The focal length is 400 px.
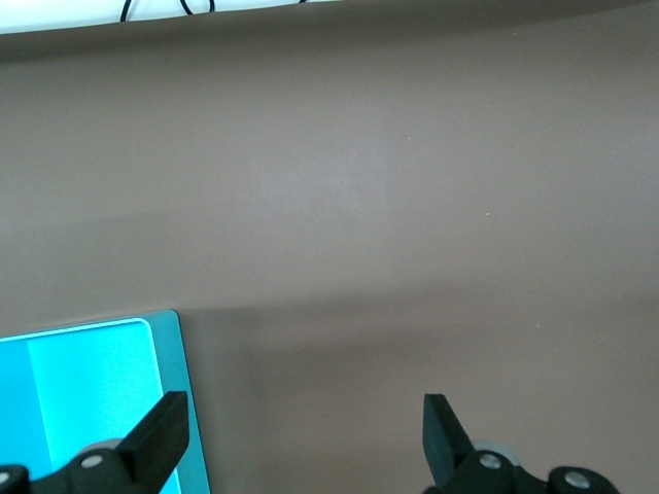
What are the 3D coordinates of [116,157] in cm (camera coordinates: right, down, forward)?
(-30.1, -13.0, 55.2)

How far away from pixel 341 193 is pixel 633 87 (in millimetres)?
424

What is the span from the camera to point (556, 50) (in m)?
0.538

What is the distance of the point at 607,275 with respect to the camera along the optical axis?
55.5cm

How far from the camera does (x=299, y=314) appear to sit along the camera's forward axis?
1.845ft

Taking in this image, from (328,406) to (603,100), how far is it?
1.873 ft

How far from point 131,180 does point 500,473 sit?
1.899ft

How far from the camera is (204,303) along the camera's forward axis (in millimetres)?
562

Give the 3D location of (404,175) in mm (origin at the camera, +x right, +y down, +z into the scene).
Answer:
(98, -105, 550)

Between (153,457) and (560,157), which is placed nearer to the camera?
(153,457)

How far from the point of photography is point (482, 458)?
0.105 meters

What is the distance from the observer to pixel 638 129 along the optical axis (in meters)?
0.543

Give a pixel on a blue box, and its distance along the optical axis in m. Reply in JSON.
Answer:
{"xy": [104, 340], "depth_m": 0.560}

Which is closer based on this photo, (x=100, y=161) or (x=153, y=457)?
(x=153, y=457)

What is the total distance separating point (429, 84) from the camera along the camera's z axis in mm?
542

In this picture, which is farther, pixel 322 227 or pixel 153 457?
pixel 322 227

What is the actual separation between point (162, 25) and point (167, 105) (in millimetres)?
108

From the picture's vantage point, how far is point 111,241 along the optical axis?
1.832 ft
